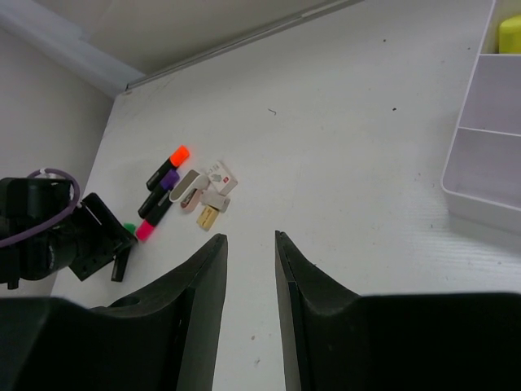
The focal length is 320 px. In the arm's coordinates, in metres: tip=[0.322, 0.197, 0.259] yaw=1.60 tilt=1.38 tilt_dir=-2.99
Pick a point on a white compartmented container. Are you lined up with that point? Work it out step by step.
White compartmented container: pixel (482, 173)
Spot straight below the gripper: (384, 304)
Gap right in the picture ≈ 0.114 m
Gap up in the picture ≈ 0.100 m
Picture right, in the arm's axes = (cos(yaw), sin(yaw)) = (cos(1.60), sin(1.60)) = (-0.029, 1.000)
Picture up, in the arm's axes = (-sin(yaw), cos(yaw)) = (-1.000, -0.029)
Move = gap right * picture right + gap up * picture up = 0.114 * (-0.029, 1.000) + 0.100 * (-1.000, -0.029) = (-0.103, 0.111) m
Goal = tip + move = (0.322, 0.197) + (-0.103, 0.111) = (0.219, 0.308) m
Length of the move = sqrt((-0.103)^2 + 0.111^2) = 0.151 m
Lined up (within 0.02 m)? 0.151 >= 0.02, so no
